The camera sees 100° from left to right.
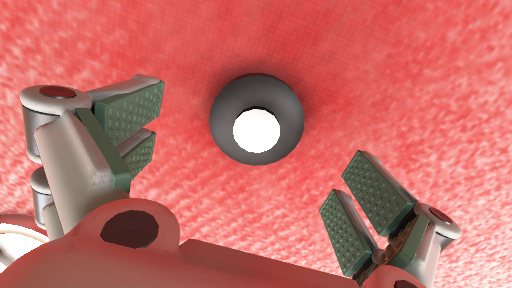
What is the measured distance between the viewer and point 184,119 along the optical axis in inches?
6.80

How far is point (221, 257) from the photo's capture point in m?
0.041

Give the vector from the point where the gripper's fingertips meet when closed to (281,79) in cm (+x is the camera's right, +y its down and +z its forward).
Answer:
(2.1, -5.4, 2.9)

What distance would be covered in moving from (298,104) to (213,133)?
0.212ft

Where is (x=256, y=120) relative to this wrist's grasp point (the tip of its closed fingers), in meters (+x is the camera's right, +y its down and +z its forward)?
(0.002, -0.022, 0.014)

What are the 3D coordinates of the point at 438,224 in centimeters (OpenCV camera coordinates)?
(6.6, 2.9, 7.8)

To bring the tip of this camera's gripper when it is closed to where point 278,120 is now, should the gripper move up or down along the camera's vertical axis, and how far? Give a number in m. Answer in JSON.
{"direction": "up", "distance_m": 0.023}

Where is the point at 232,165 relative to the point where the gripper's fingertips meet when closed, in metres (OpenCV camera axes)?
(-0.019, 0.013, 0.062)

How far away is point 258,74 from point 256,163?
0.067 metres

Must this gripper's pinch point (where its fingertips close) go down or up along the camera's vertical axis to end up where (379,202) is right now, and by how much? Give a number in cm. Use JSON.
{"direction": "down", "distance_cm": 2.0}

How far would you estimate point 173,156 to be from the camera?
0.188 meters

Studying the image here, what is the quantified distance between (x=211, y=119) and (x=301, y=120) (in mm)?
65

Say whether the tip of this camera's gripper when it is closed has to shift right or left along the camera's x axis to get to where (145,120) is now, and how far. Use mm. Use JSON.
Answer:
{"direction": "left", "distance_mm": 50}

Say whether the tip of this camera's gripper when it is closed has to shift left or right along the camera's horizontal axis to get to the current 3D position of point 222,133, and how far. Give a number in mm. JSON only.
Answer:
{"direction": "left", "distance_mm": 22}

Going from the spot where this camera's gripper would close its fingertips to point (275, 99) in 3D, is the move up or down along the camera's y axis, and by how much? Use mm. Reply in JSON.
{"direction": "up", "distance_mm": 36}

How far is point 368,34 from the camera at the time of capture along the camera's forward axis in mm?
145

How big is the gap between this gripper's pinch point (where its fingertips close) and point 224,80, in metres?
0.065

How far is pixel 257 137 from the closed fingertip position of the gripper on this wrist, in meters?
0.022

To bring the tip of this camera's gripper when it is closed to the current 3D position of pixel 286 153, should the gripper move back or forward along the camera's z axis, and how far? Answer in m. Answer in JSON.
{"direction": "forward", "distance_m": 0.037}

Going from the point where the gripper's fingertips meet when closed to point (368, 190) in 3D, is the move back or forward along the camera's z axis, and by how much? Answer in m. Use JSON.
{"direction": "back", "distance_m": 0.021}
